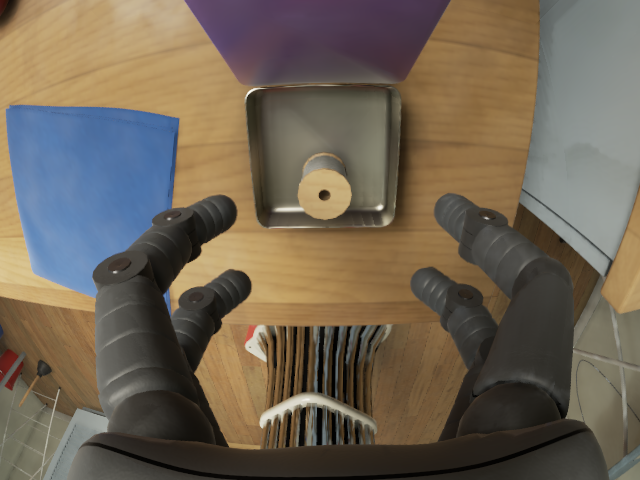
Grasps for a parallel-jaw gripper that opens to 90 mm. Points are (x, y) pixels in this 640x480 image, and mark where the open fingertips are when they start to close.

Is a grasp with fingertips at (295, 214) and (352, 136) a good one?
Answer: Yes

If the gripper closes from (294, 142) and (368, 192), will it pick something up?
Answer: Yes

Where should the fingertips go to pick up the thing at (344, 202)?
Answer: [[285, 178], [365, 178]]

